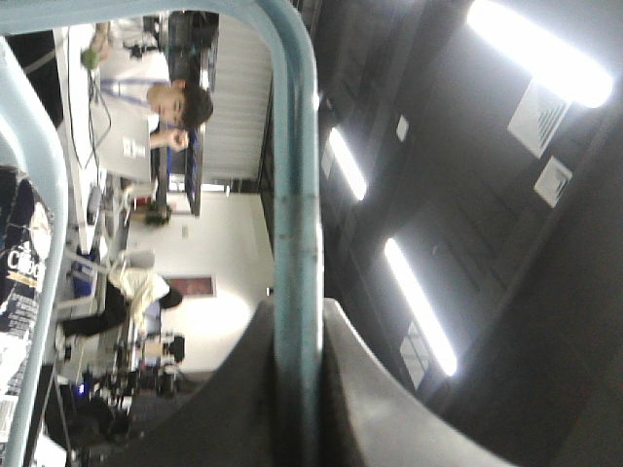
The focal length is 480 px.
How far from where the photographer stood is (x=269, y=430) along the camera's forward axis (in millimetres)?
70

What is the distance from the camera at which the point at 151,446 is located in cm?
6.4

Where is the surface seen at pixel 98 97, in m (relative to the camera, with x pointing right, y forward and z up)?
(-0.799, 1.919, 0.469)

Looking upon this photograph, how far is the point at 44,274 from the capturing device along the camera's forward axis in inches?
9.85

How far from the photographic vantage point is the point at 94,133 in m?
1.869

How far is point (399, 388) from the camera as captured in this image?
0.262 ft

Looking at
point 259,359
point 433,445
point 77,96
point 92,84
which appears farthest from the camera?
point 92,84

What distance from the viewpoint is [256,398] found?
77 millimetres

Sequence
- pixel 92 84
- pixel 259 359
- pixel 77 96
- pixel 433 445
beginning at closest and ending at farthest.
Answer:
1. pixel 433 445
2. pixel 259 359
3. pixel 77 96
4. pixel 92 84

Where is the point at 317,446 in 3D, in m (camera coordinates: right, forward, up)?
(0.003, 0.084, -0.040)

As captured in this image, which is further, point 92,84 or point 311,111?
point 92,84

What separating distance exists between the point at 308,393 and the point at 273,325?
0.015 m

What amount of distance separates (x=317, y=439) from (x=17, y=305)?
0.656 feet

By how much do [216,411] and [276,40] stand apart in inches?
2.90

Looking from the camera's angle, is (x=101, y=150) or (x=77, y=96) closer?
(x=77, y=96)

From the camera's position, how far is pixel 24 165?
10.32 inches

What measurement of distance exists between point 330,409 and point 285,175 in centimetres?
4.5

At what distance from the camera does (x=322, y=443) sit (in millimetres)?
82

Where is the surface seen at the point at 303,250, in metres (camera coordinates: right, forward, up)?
(0.001, 0.092, -0.007)

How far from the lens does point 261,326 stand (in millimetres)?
97

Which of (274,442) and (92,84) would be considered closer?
(274,442)

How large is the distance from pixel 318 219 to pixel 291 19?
0.044m

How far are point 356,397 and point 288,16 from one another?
0.253ft
